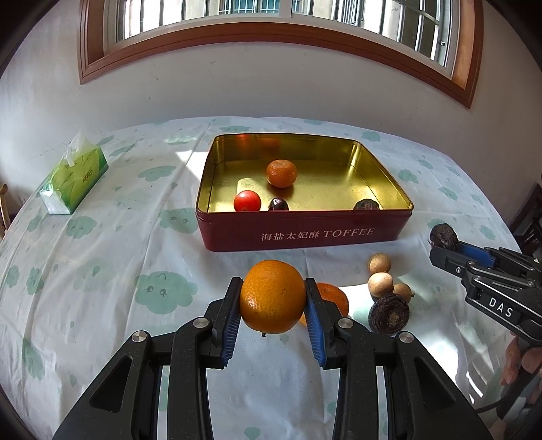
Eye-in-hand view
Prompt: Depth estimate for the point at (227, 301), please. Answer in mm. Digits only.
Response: 92

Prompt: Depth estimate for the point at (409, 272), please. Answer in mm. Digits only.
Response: 198

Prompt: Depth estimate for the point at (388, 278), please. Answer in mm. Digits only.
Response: 168

